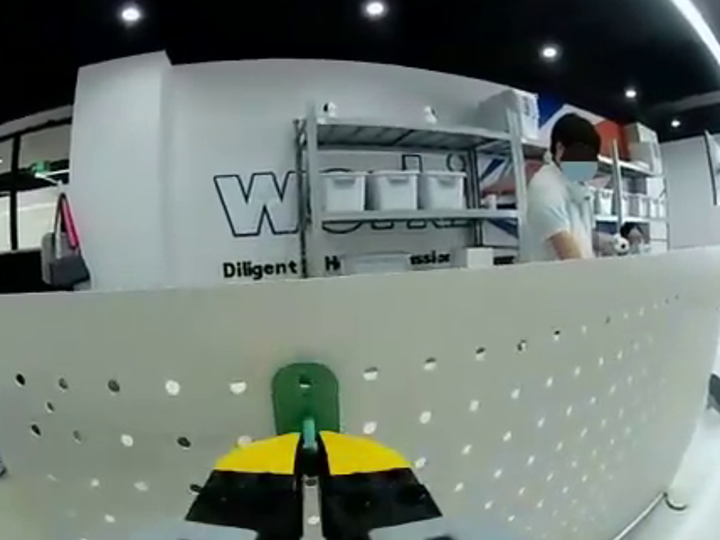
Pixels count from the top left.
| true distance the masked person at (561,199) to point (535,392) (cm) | 138.4 |
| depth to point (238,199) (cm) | 239.4 |
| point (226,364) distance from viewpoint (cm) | 12.1 |
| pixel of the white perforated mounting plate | (513,377) |
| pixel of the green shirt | Not visible. |
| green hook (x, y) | (303,397) |
